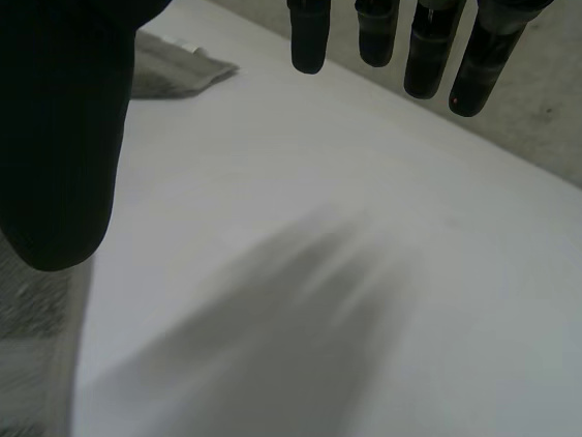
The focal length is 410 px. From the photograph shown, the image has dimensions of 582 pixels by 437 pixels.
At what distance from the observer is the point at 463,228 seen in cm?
41.7

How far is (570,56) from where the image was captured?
0.551m

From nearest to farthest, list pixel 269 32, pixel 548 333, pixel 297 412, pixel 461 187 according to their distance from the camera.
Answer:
pixel 297 412 → pixel 548 333 → pixel 461 187 → pixel 269 32

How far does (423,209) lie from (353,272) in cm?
13.5

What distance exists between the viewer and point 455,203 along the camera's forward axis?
1.472 feet

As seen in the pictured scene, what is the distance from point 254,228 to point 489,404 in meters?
0.211

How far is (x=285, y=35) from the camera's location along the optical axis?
30.86 inches

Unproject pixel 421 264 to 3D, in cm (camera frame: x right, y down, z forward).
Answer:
(11.5, 4.0, 35.8)

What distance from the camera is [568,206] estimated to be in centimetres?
53.4

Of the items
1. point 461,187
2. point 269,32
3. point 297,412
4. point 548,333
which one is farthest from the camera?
point 269,32

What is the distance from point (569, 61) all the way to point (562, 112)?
69 mm

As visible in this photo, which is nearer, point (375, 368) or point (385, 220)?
point (375, 368)

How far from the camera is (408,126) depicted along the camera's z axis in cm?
58.4

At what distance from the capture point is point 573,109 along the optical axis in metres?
0.570

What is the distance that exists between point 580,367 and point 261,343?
25.7 centimetres

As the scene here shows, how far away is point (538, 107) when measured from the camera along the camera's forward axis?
59.2 cm

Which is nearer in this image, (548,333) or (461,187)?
(548,333)

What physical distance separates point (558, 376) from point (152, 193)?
0.349 metres

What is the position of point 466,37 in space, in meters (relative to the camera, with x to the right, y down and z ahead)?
(0.269, -0.276, 0.612)

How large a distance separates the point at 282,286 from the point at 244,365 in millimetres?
68

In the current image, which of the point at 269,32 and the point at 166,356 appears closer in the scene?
the point at 166,356

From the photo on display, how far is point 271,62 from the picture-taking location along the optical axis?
0.635 meters

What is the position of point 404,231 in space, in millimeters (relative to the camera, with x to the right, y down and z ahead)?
(107, 12, 382)
